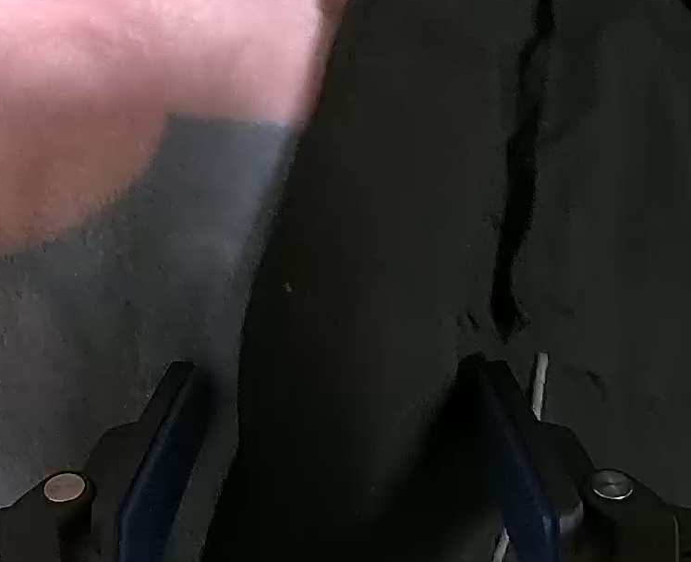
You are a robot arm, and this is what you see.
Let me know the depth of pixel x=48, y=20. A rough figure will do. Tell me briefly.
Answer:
116 mm from the camera.
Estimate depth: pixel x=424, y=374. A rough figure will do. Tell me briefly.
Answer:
114 mm, roughly.
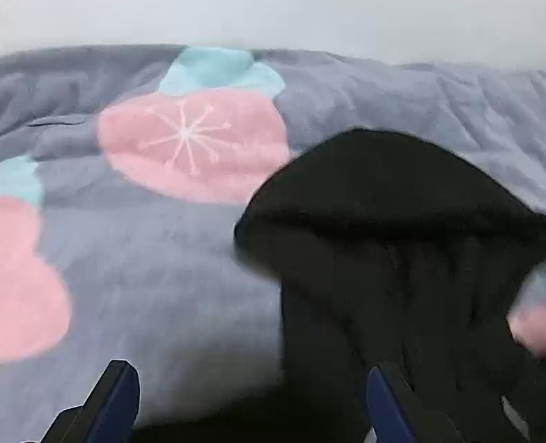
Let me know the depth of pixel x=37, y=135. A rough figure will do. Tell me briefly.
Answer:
502 mm from the camera.
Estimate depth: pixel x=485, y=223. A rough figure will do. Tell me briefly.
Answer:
413 mm, roughly.
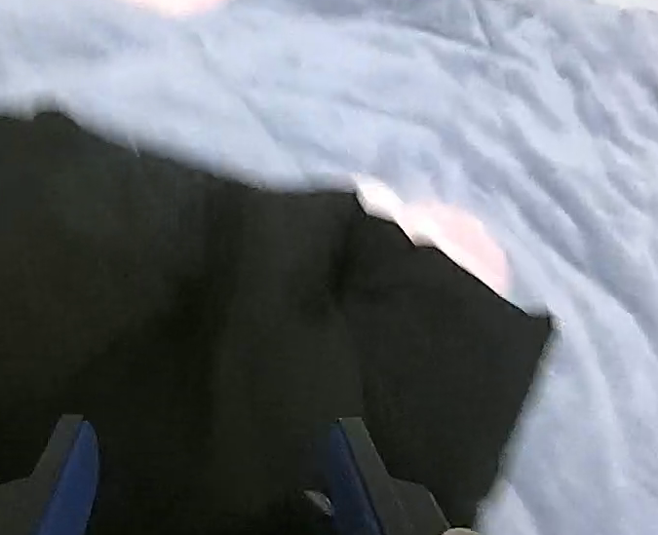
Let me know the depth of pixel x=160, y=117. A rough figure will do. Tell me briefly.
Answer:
464 mm from the camera.
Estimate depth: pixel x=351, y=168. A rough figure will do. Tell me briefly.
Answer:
460 mm, roughly.
